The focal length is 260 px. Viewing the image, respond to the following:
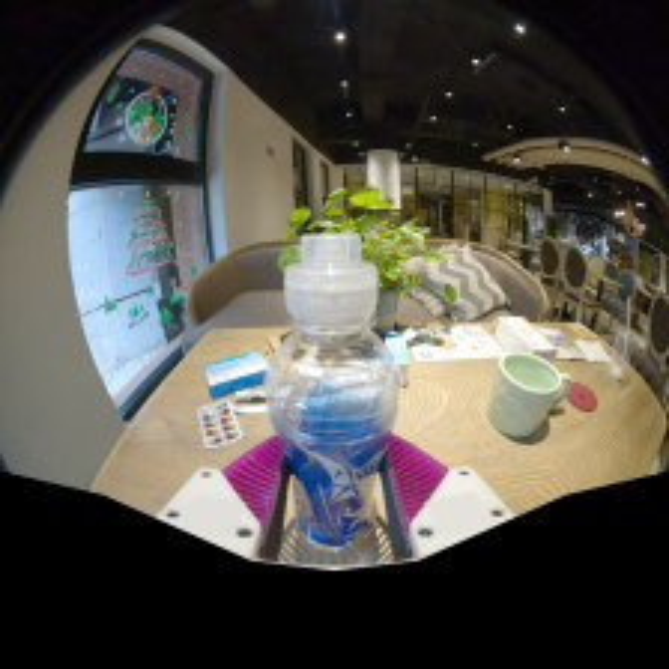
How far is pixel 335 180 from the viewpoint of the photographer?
550.9 cm

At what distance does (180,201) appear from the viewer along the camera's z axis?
1190mm

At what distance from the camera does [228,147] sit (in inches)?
56.12

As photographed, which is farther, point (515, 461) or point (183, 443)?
point (183, 443)

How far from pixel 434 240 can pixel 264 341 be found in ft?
4.346

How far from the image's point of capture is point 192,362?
0.478m

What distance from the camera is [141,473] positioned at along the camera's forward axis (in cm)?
22.2

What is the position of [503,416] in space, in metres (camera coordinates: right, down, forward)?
(0.218, 0.109, 0.275)

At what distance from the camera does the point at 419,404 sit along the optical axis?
35.3 cm

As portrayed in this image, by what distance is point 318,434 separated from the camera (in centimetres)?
9.2

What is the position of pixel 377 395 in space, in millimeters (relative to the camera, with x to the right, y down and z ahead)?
(15, 23, 94)

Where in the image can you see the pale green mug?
(530, 392)

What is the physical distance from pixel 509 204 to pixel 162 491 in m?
7.418

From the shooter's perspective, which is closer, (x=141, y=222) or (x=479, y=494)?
(x=479, y=494)

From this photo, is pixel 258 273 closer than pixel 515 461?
No

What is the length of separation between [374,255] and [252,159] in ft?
7.091

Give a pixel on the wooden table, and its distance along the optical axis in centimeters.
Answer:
(449, 419), 31.8 centimeters

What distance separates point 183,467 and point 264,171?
2.640 m

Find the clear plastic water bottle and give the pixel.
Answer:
(333, 404)

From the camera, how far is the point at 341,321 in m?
0.093
